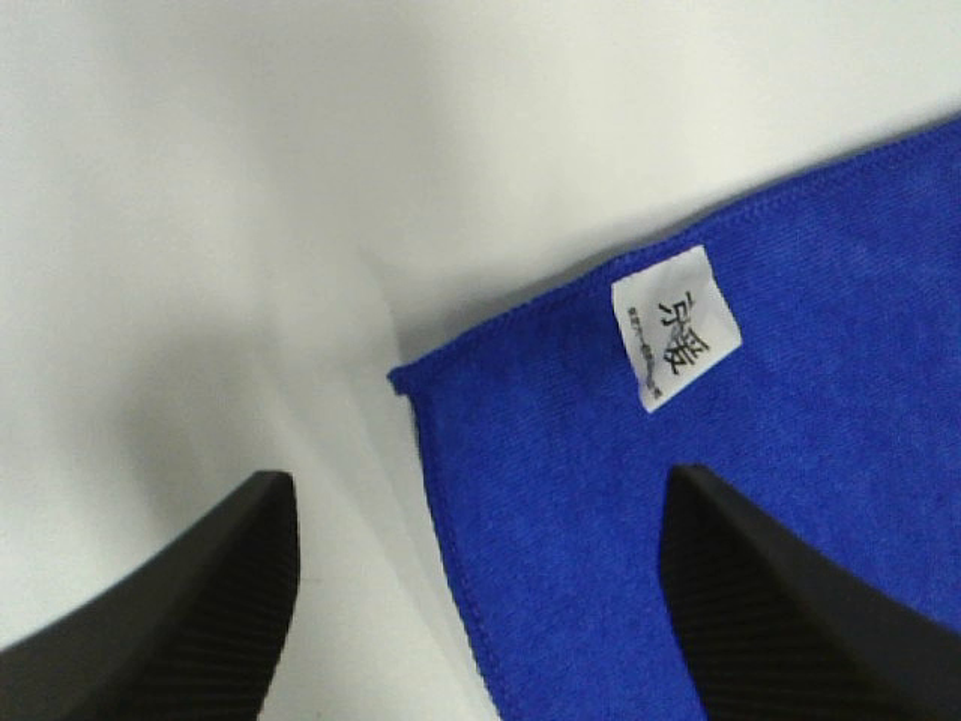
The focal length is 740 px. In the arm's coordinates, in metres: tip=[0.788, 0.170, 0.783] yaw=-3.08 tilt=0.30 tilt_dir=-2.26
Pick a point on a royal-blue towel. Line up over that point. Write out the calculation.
Royal-blue towel: pixel (829, 416)
Going straight down, the gripper lands at: (428, 436)
Offset right in the picture ~ 0.103 m
Offset up in the picture ~ 0.001 m
Picture right, in the arm's axes = (cos(yaw), sin(yaw)) = (cos(-3.08), sin(-3.08)) = (-0.998, -0.062)
Picture up, in the arm's axes = (-sin(yaw), cos(yaw)) = (0.062, -0.998)
Move = offset right * picture right + offset up * picture up = 0.103 * (-0.998, -0.062) + 0.001 * (0.062, -0.998) = (-0.103, -0.007) m
New position = tip + move = (0.788, 0.170) + (-0.103, -0.007) = (0.685, 0.163) m
Length of the move = sqrt((-0.103)**2 + (-0.007)**2) = 0.103 m
Lined up before moving (within 0.02 m)? 0.103 >= 0.02, so no
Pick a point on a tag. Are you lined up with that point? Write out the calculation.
Tag: pixel (679, 326)
Going straight down, the gripper lands at: (428, 436)
Offset right in the picture ~ 0.059 m
Offset up in the picture ~ 0.025 m
Picture right, in the arm's axes = (cos(yaw), sin(yaw)) = (cos(-3.08), sin(-3.08)) = (-0.998, -0.062)
Picture up, in the arm's axes = (-sin(yaw), cos(yaw)) = (0.062, -0.998)
Move = offset right * picture right + offset up * picture up = 0.059 * (-0.998, -0.062) + 0.025 * (0.062, -0.998) = (-0.057, -0.029) m
New position = tip + move = (0.788, 0.170) + (-0.057, -0.029) = (0.731, 0.141) m
Length of the move = sqrt((-0.057)**2 + (-0.029)**2) = 0.064 m
Lined up (within 0.02 m)? 0.064 >= 0.02, so no
